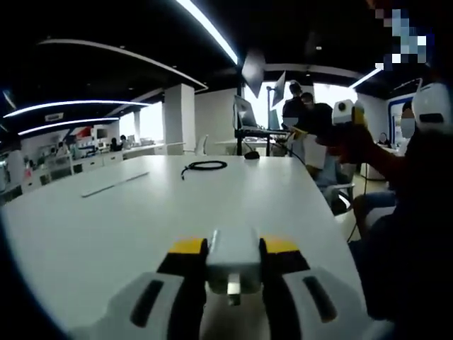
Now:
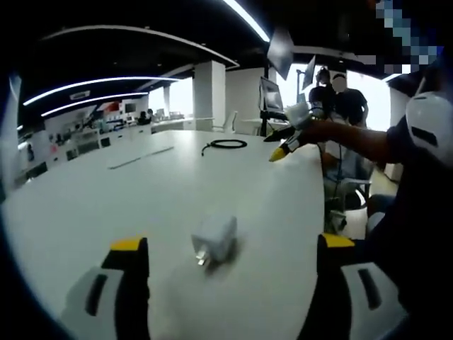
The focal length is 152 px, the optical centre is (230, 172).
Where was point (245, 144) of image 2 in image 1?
[225, 165]
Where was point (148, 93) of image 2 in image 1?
[119, 119]
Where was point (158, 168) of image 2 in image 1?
[135, 196]
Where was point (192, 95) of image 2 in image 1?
[162, 120]
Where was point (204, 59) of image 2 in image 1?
[173, 83]
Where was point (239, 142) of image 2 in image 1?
[218, 162]
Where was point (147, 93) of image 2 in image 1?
[118, 119]
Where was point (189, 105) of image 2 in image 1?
[159, 131]
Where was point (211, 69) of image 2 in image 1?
[181, 93]
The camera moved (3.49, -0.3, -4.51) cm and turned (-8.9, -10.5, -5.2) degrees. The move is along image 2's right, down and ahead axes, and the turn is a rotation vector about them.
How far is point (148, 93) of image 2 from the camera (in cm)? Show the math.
In image 1: (119, 119)
Lens distortion: too large to triangulate
Estimated depth ≈ 625.3 cm
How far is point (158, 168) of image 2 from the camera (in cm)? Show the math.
In image 1: (135, 196)
Lens distortion: too large to triangulate
Estimated depth ≈ 40.2 cm
